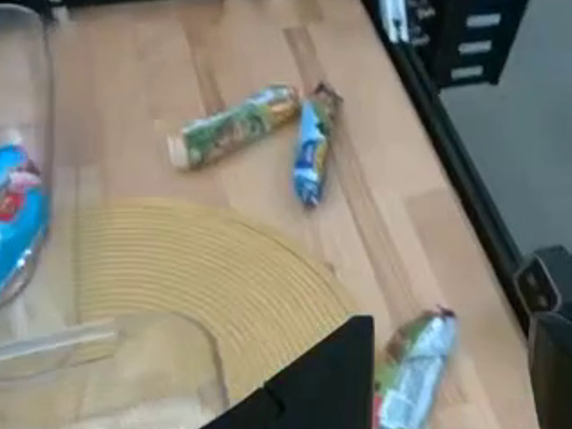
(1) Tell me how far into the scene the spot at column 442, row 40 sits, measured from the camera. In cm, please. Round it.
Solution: 75 cm
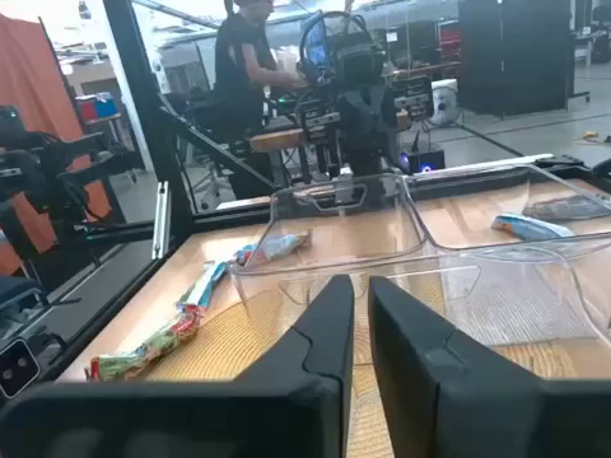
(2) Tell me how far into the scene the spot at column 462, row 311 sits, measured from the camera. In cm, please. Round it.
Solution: 31 cm
